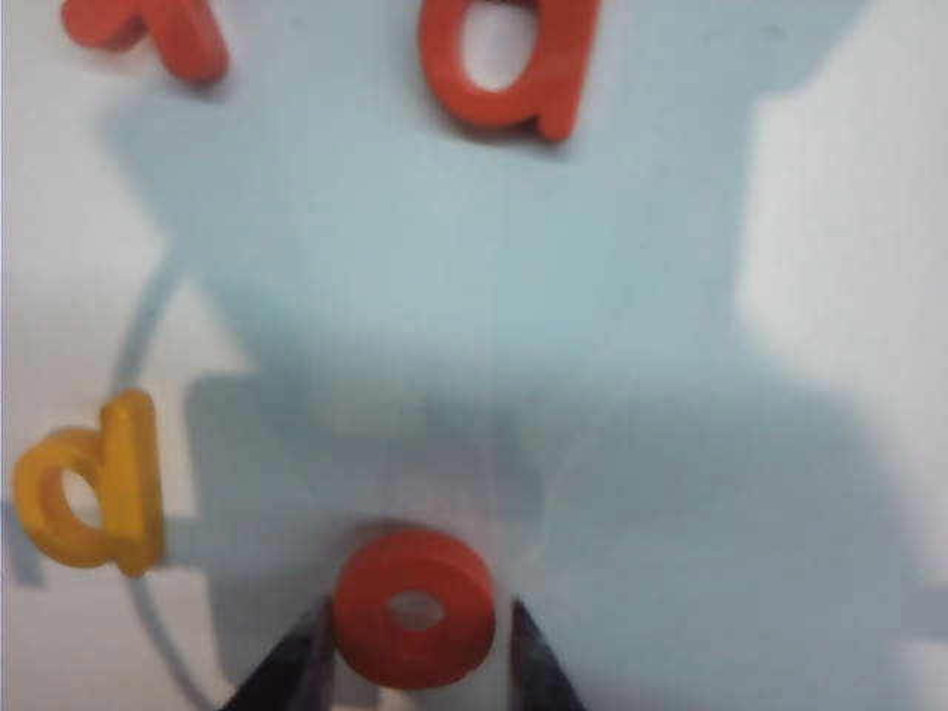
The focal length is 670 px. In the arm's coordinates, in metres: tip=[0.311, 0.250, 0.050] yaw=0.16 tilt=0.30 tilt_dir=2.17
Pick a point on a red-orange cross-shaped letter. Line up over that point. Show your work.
Red-orange cross-shaped letter: at (182, 25)
Spot straight below the gripper: (425, 600)
Gap right in the image ≈ -0.033 m
Gap up in the image ≈ 0.078 m
Image right, in the arm's axes = (cos(yaw), sin(yaw)) = (cos(0.16), sin(0.16)) = (0.987, 0.159)
Image up, in the arm's axes = (-sin(yaw), cos(yaw)) = (-0.159, 0.987)
Move = gap right × image right + gap up × image up = -0.033 × (0.987, 0.159) + 0.078 × (-0.159, 0.987) = (-0.045, 0.072) m
Goal = tip + move = (0.311, 0.250) + (-0.045, 0.072) = (0.266, 0.322) m
Distance to move = √((-0.045)² + 0.072²) = 0.085 m
Lined up to begin with (within 0.02 m)? 0.085 ≥ 0.02, so no
